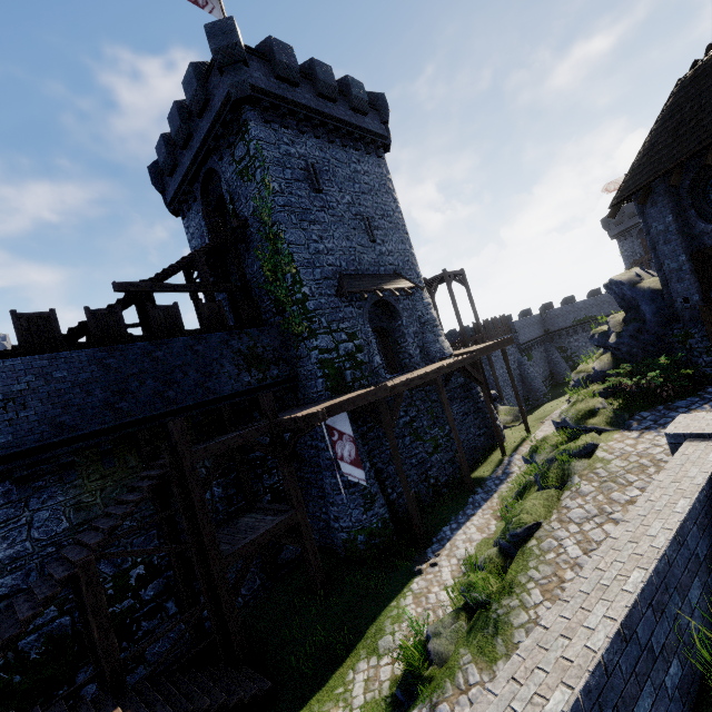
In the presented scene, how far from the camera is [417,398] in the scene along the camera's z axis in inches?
737

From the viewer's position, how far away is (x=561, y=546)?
27.2 ft

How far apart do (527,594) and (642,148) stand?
16336 mm

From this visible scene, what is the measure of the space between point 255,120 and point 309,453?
1530 cm

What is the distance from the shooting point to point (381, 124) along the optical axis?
2230 centimetres

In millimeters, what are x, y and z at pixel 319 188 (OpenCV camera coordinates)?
(-1801, -8341, 17734)

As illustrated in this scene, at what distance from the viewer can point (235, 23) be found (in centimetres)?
1530

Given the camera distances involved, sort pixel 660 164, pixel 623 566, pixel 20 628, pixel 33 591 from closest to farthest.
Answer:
1. pixel 623 566
2. pixel 20 628
3. pixel 33 591
4. pixel 660 164

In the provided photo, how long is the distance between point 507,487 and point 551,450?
10.6 ft

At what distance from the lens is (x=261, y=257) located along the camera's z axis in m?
17.3

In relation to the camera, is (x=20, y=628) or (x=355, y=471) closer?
(x=20, y=628)

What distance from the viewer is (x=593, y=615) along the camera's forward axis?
301 cm

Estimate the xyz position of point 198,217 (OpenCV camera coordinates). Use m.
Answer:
(-9.36, -8.24, 21.17)

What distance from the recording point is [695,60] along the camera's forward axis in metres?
12.4

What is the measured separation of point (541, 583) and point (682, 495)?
15.4 ft

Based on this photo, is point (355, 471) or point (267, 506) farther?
point (267, 506)

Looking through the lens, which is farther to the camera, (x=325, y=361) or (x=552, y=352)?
(x=552, y=352)

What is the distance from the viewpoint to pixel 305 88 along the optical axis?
1823 centimetres

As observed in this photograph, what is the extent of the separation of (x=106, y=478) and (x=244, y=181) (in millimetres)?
13851

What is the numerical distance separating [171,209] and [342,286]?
13.9 m

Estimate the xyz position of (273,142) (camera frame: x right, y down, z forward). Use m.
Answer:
(-3.86, -9.93, 16.59)

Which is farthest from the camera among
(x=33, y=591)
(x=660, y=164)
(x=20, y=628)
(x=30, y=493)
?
(x=660, y=164)

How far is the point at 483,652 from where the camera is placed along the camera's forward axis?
6887mm
